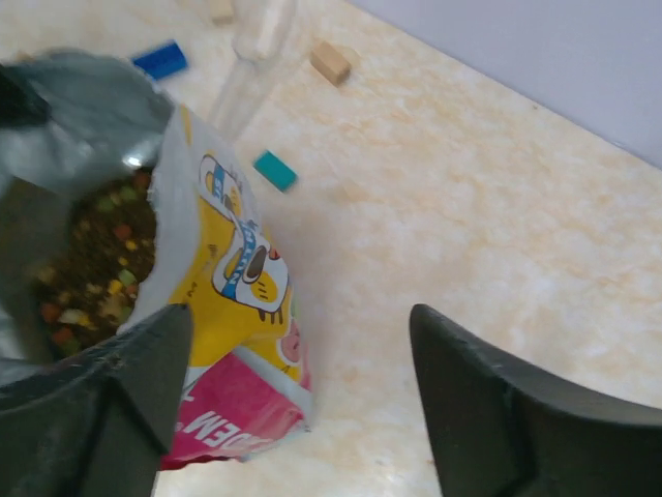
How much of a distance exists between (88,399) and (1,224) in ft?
0.74

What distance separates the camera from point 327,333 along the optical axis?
484mm

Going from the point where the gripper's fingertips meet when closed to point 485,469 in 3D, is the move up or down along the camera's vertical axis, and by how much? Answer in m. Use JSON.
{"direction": "down", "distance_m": 0.022}

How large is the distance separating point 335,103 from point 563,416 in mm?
552

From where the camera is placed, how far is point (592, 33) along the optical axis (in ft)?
1.60

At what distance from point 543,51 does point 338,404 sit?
1.532 feet

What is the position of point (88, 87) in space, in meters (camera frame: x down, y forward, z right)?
(-0.091, 0.245, -0.137)

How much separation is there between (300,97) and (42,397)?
0.55 m

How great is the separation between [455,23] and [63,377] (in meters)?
0.61

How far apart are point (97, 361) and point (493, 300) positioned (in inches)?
18.79

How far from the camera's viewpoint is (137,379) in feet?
0.32

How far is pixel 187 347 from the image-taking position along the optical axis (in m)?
0.14

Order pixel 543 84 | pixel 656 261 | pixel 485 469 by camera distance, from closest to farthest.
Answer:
pixel 485 469 → pixel 656 261 → pixel 543 84

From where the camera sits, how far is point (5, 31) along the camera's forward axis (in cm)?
57.7

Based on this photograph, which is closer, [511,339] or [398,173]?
[511,339]

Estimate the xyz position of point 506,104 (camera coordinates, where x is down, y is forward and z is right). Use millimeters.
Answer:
(-188, 591, 227)

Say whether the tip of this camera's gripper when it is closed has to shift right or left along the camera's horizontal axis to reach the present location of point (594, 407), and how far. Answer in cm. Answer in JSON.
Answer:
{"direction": "right", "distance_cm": 5.2}

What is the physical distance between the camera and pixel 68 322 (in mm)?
262

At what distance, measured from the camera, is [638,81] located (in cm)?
50.4

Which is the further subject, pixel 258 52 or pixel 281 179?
pixel 258 52

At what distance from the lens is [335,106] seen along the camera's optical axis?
57.3cm

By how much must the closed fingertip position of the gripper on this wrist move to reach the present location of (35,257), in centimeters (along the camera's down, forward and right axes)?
(-1.6, 11.4, -16.9)

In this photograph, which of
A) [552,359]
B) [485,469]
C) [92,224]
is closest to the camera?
[485,469]

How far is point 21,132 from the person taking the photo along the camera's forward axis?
24.5cm

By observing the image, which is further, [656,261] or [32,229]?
[656,261]

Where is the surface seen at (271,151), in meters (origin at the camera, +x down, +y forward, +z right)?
(-0.117, 0.539, -0.072)

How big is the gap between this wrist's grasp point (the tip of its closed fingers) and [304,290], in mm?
349
